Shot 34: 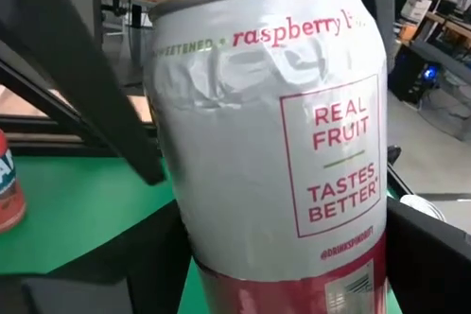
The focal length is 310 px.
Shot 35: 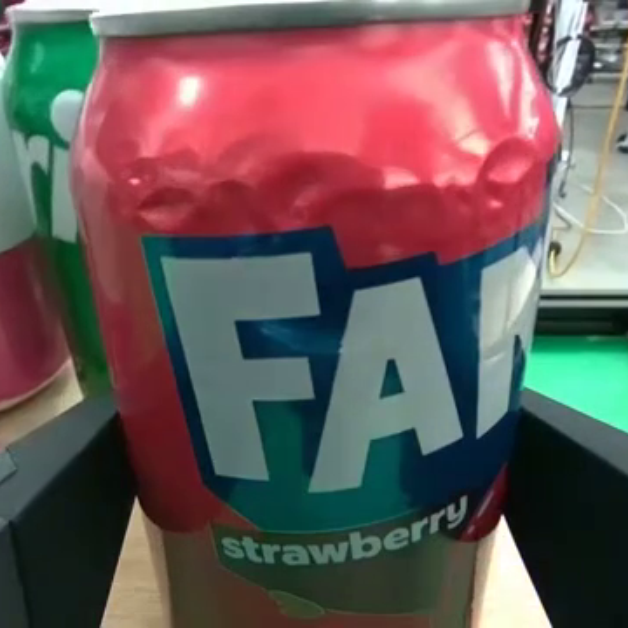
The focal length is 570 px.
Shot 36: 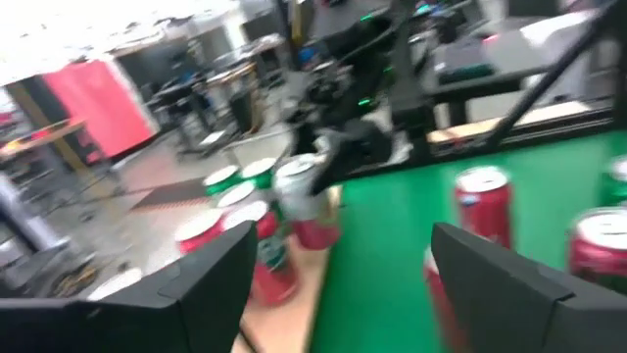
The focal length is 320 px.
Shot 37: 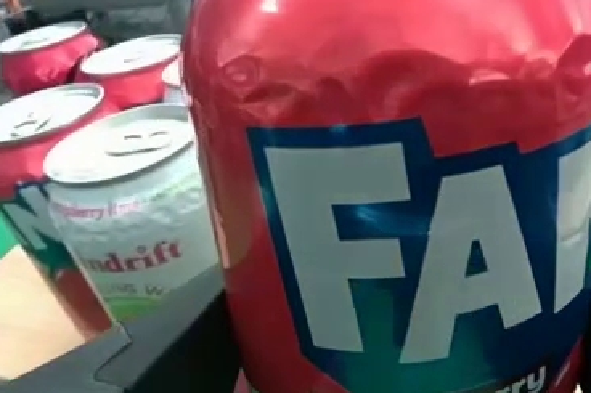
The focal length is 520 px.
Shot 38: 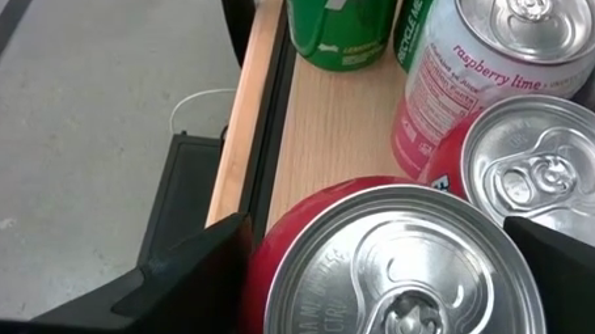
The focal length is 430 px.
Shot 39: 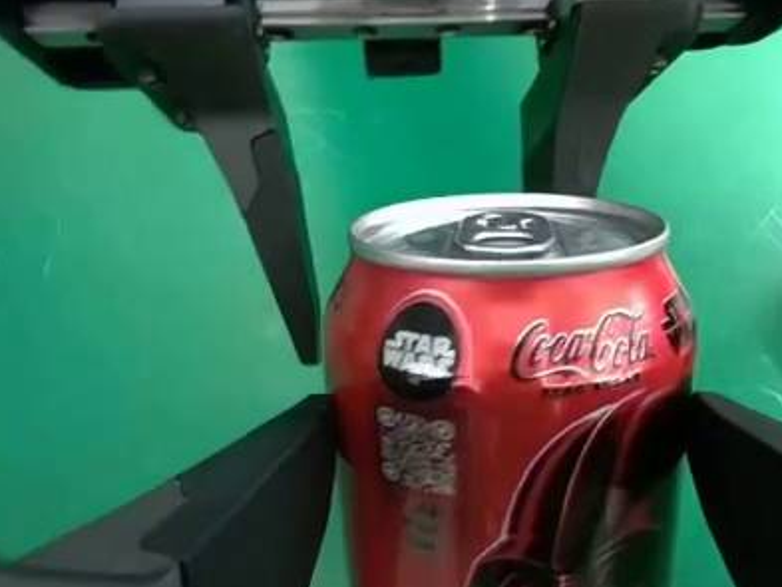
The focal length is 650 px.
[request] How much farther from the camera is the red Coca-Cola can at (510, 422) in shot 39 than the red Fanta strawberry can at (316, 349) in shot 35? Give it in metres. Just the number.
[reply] 0.020
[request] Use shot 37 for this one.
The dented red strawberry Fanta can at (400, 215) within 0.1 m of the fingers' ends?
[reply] Yes.
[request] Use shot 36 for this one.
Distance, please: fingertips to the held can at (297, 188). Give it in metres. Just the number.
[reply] 0.278
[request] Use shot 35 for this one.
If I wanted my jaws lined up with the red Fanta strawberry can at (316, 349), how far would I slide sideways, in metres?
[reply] left 0.005
